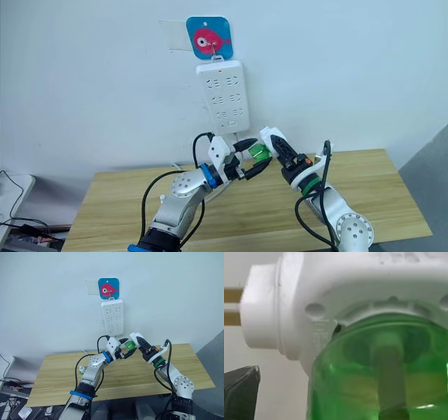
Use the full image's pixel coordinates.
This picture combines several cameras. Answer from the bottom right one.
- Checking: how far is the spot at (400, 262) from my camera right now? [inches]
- Around 3.2 in
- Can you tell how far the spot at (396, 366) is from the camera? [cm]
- Around 7.5 cm
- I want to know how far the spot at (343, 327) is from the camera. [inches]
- Around 3.5 in
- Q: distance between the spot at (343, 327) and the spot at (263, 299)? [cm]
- Around 2.3 cm
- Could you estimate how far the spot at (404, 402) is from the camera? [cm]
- Around 7.0 cm
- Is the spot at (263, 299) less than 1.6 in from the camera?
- Nope
